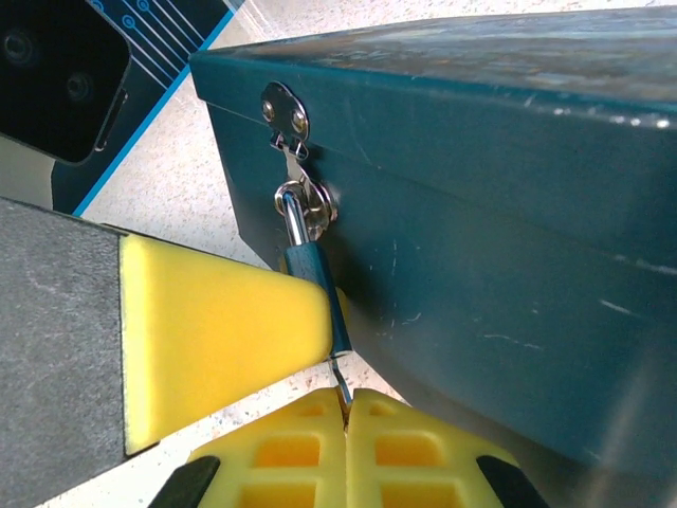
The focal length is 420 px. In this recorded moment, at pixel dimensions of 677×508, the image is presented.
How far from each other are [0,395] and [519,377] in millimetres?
86

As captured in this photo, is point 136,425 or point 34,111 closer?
point 136,425

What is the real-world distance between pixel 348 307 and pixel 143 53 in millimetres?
700

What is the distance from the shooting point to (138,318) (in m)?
0.06

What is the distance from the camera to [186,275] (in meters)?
0.07

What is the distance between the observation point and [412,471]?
0.197 feet

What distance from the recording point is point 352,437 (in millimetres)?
69

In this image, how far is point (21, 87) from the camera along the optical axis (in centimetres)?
10.2

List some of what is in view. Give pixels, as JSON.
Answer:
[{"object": "key", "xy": [340, 383]}]

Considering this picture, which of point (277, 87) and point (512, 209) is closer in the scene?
point (512, 209)

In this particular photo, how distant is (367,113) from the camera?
72 millimetres

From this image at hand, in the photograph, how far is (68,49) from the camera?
11.0cm

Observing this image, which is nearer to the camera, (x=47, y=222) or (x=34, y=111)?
(x=47, y=222)

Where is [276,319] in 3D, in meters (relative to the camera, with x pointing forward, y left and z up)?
(0.076, 0.012, -0.011)

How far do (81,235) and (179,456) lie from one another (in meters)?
0.21

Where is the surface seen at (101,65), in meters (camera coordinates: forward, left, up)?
(0.120, 0.070, 0.057)

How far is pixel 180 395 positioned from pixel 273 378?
0.63 inches

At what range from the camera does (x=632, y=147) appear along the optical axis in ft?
0.13
